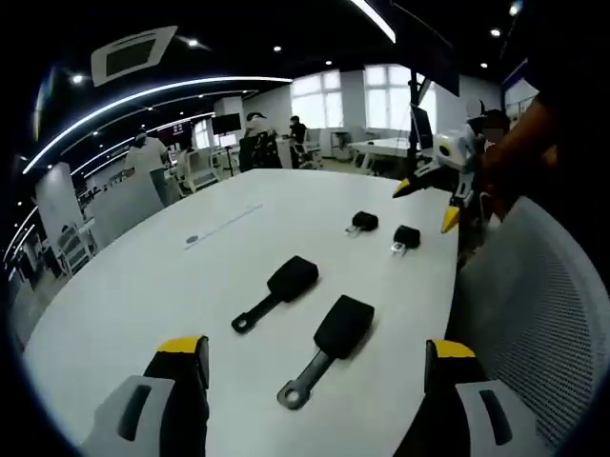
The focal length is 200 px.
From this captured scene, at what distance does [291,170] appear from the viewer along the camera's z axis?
1.001m

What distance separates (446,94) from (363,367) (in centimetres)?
441.5

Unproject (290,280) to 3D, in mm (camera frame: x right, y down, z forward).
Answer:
(-34, 56, 292)

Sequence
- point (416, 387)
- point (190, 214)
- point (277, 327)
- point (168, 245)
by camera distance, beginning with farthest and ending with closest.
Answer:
1. point (190, 214)
2. point (168, 245)
3. point (277, 327)
4. point (416, 387)

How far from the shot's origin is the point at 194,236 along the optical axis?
498 millimetres

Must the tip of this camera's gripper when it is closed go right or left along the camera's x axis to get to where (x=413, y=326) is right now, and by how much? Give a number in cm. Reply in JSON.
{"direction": "right", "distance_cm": 12.9}

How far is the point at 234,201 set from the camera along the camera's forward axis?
697mm

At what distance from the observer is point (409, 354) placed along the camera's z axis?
196 mm

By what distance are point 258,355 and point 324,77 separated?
5564 millimetres

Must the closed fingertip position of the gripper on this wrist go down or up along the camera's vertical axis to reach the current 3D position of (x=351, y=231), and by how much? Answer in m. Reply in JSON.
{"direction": "up", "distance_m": 0.082}

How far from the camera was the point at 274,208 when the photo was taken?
23.45 inches

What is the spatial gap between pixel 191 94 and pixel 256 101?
219.8 cm

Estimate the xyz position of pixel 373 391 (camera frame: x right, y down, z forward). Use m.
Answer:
(0.064, 0.161, 0.167)

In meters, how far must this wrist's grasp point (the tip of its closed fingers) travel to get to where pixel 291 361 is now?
0.129

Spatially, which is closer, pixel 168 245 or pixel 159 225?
pixel 168 245

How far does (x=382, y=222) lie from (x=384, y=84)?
14.991 ft

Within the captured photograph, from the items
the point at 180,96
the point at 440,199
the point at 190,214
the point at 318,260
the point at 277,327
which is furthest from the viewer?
the point at 180,96

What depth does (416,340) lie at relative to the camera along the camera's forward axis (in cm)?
21.0

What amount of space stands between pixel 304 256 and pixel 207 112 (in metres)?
7.366

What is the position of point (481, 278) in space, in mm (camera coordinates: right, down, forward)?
(269, 57, 236)

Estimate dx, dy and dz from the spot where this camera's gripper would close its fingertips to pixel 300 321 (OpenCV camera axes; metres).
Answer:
(-0.021, 0.049, 0.144)

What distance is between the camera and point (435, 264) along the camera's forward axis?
319mm

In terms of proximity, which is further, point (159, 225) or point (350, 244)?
point (159, 225)

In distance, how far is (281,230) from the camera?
0.470 meters

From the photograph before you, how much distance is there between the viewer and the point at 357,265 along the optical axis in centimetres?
34.5

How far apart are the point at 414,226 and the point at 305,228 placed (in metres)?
0.260

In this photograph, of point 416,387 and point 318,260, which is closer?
point 416,387
